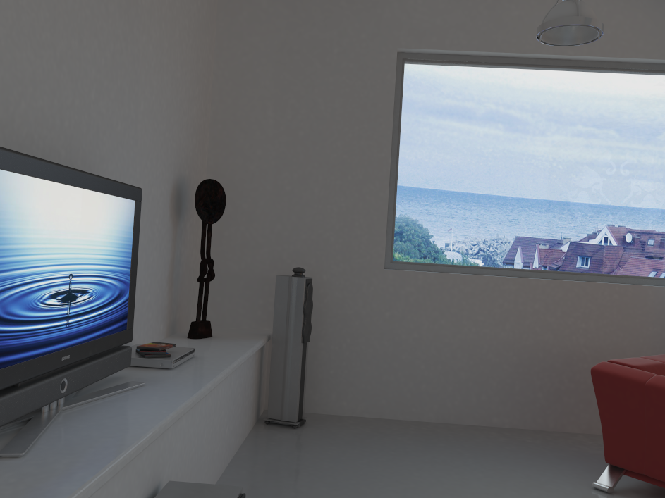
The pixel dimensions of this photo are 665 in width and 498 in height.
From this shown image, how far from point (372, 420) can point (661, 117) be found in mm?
3386

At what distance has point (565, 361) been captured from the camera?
4.96 metres

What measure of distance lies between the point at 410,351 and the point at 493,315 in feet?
2.38

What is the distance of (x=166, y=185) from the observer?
164 inches

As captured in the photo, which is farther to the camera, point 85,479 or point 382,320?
point 382,320

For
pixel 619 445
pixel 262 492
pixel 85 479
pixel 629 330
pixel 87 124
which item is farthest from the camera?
pixel 629 330

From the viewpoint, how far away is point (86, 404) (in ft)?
8.14

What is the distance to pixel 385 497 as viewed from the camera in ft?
11.2

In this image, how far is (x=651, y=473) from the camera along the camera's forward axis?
356 centimetres

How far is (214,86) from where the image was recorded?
5.14m

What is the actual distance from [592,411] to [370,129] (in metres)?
2.86

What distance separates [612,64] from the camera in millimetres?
5062

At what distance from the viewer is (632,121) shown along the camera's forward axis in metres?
5.08

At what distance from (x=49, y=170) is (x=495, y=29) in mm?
3960

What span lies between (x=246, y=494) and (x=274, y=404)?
4.40ft

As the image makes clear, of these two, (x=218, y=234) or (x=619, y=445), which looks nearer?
(x=619, y=445)

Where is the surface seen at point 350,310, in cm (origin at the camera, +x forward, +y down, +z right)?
(506, 50, 15)

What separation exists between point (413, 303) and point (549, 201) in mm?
1396

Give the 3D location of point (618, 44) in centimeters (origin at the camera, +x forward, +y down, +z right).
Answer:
(496, -163, 228)

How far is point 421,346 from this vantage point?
16.5ft

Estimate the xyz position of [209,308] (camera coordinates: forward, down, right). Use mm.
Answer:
(5125, 484, -1010)

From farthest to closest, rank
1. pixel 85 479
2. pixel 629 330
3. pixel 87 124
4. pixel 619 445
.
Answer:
pixel 629 330 → pixel 619 445 → pixel 87 124 → pixel 85 479

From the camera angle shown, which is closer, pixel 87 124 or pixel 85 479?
pixel 85 479
